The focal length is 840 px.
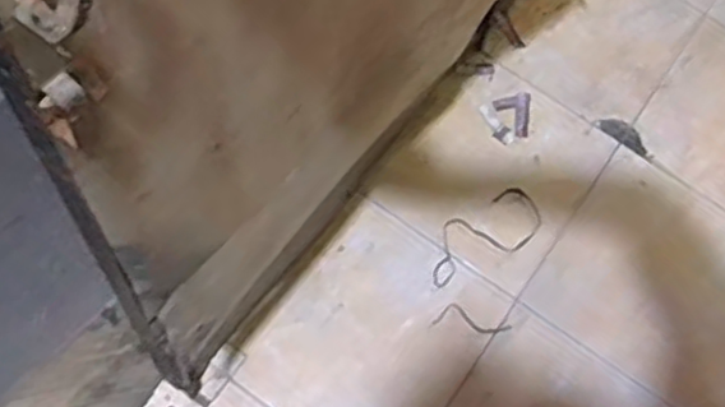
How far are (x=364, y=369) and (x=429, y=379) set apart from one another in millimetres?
110

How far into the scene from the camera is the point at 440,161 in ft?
5.055

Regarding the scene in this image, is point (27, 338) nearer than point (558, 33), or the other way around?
point (27, 338)

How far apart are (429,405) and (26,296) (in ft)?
2.273

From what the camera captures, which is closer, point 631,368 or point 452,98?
point 631,368

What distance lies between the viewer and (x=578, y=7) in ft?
5.794

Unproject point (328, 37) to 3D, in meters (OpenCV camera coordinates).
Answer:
(-0.031, -0.153, 0.772)

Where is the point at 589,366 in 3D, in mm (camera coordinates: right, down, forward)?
(389, 280, 1423)

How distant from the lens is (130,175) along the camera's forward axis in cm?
64.1

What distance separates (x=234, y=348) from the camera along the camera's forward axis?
4.450 ft

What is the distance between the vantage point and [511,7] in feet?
5.591

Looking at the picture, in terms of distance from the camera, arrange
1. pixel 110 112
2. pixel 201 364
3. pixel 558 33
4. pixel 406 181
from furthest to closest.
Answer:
pixel 558 33 > pixel 406 181 > pixel 201 364 > pixel 110 112

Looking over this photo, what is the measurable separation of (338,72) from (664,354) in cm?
89.5

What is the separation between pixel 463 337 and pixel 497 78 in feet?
1.744

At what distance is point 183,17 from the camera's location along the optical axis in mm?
570

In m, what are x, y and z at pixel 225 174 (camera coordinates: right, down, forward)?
(-0.125, -0.027, 0.771)

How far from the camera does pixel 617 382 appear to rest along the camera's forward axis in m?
1.415

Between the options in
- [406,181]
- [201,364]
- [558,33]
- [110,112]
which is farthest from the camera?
[558,33]

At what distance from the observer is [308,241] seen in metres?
1.428

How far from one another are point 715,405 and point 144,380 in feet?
3.121

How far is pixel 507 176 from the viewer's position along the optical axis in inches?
61.10

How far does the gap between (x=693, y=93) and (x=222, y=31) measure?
50.83 inches
